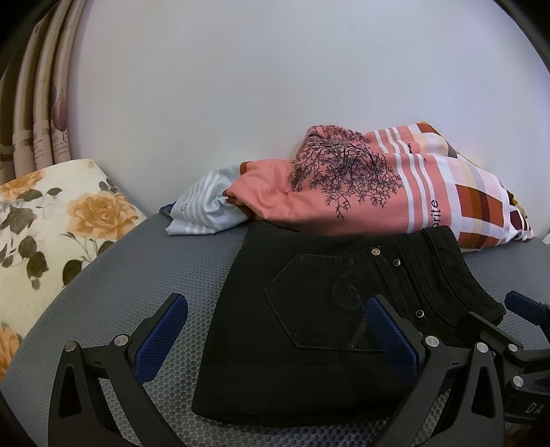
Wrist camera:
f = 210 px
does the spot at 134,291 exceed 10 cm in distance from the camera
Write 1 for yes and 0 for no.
1
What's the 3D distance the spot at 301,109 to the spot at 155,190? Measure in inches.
16.9 in
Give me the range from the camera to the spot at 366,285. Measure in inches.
7.2 in
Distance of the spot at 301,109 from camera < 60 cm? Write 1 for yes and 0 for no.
1
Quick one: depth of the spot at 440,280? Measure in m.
0.162 m
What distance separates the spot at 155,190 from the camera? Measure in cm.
50.8 cm
